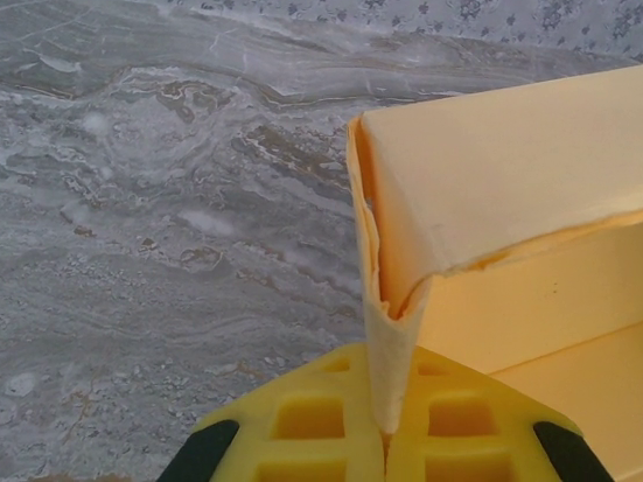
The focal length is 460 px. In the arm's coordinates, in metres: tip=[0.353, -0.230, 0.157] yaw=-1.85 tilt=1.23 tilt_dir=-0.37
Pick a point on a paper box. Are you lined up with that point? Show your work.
Paper box: at (552, 225)
Where the gripper would land if lowered vertically: (384, 374)
Offset right in the picture: about 0.008 m
Offset up in the picture: about -0.002 m
Picture right, in the arm's axes = (cos(yaw), sin(yaw)) = (cos(-1.85), sin(-1.85)) = (-0.276, -0.961)
Picture up, in the arm's axes = (-sin(yaw), cos(yaw)) = (0.961, -0.276)
Move = offset right * picture right + offset up * picture up = 0.008 * (-0.276, -0.961) + (-0.002) * (0.961, -0.276) = (-0.004, -0.007) m
New position = tip + move = (0.353, -0.230) + (-0.004, -0.007) = (0.349, -0.237) m
Length of the move = sqrt((-0.004)^2 + (-0.007)^2) = 0.008 m
Lined up (within 0.02 m)? 0.008 < 0.02, so yes
